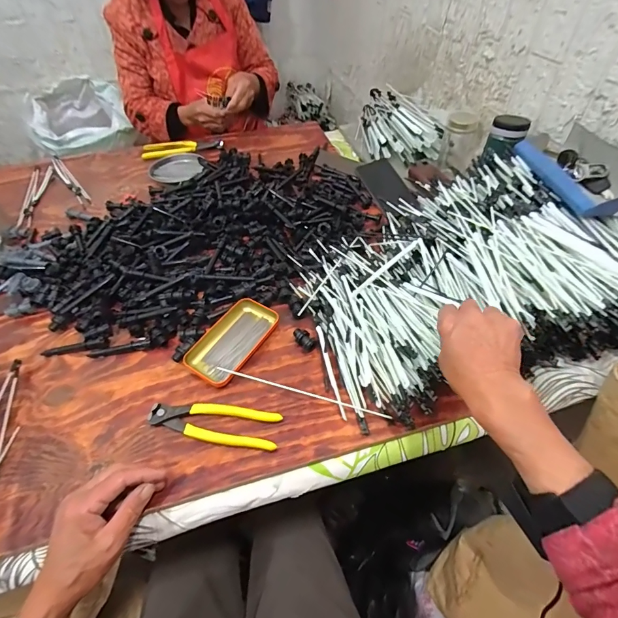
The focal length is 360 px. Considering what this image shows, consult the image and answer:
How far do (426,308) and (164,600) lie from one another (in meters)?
0.60

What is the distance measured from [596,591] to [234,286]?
532mm

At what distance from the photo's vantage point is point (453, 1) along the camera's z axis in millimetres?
808

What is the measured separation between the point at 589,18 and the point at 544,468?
0.66 m

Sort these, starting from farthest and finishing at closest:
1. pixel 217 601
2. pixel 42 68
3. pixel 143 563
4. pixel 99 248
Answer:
pixel 42 68 > pixel 143 563 > pixel 99 248 > pixel 217 601

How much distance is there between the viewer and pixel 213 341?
1.805 feet

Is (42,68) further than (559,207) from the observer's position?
Yes

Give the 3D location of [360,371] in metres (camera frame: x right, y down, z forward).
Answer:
(0.067, 0.081, 0.472)

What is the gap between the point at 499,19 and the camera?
701 mm

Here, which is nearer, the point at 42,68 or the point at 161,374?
the point at 161,374

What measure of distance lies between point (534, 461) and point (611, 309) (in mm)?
261

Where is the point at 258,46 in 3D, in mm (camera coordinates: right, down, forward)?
(-169, -880, 1216)

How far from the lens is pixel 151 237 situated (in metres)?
0.69

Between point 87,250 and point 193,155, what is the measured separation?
370mm

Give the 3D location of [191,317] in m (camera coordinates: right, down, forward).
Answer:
(-0.185, 0.014, 0.574)

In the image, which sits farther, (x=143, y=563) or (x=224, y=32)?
(x=224, y=32)

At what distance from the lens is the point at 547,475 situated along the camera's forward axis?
0.954ft

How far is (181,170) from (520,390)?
0.84 m

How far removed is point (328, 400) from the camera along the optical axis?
1.593ft

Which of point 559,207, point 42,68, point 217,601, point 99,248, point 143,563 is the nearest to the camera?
point 559,207

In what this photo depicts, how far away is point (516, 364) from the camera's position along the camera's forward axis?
0.35 metres

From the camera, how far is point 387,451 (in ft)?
1.53

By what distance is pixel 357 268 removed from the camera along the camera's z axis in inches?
23.08
